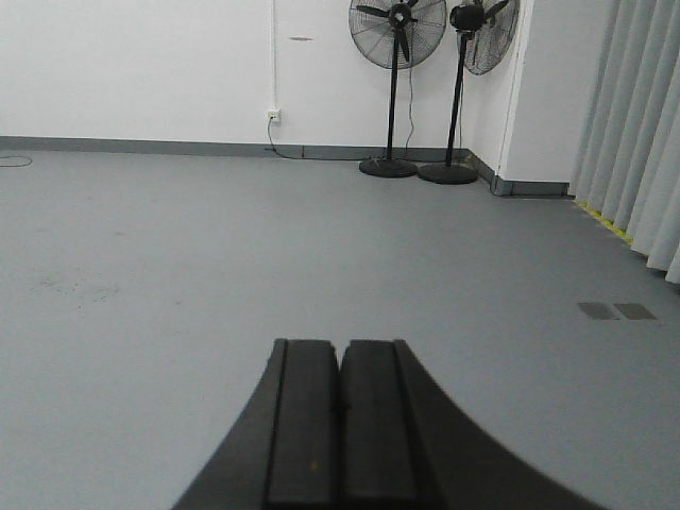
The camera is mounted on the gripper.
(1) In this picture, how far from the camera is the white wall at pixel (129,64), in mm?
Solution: Its depth is about 3557 millimeters.
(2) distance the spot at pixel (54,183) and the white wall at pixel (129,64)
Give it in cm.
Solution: Just about 99.9 centimeters.
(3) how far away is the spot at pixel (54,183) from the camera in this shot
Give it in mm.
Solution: Somewhere near 3105 millimeters.
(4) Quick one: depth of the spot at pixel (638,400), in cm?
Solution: The depth is 151.0 centimeters.
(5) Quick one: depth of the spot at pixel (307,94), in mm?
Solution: About 3660 millimeters.
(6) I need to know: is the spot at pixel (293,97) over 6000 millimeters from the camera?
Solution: Nope
